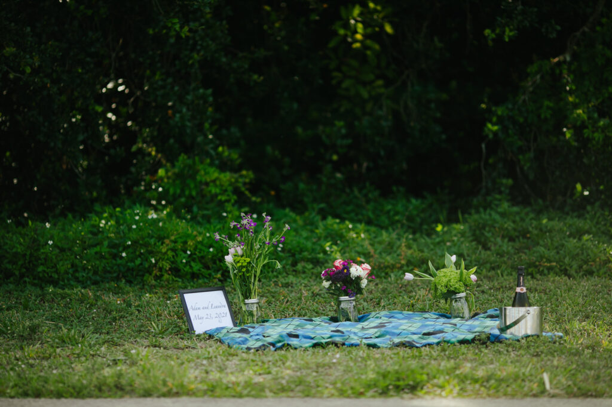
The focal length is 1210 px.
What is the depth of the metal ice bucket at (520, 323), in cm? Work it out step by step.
Edges: (499, 321), (542, 321)
True size ≈ 26.4 cm
Size in pixels = 542 - 499 = 43 px
Depth = focal length · true size / size in pixels = 1210 · 26.4 / 43 = 742.9 cm
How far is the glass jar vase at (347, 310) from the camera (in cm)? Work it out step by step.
Edges: (347, 296), (347, 321)
True size ≈ 18.3 cm
Size in pixels = 321 - 296 = 25 px
Depth = focal length · true size / size in pixels = 1210 · 18.3 / 25 = 885.7 cm
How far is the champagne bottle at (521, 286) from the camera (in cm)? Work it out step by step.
Edges: (521, 266), (521, 306)
True size ≈ 26.1 cm
Size in pixels = 306 - 266 = 40 px
Depth = focal length · true size / size in pixels = 1210 · 26.1 / 40 = 789.5 cm
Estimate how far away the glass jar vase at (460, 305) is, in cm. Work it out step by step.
Edges: (460, 292), (460, 318)
True size ≈ 18.6 cm
Size in pixels = 318 - 292 = 26 px
Depth = focal length · true size / size in pixels = 1210 · 18.6 / 26 = 865.6 cm
